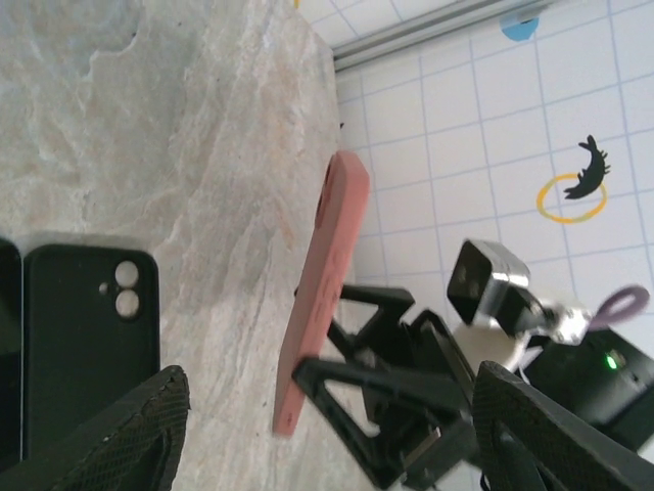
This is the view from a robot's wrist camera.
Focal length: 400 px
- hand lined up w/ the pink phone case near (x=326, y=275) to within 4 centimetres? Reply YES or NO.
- YES
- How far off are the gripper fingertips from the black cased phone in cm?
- 18.1 centimetres
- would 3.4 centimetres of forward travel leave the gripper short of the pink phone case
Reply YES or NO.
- YES
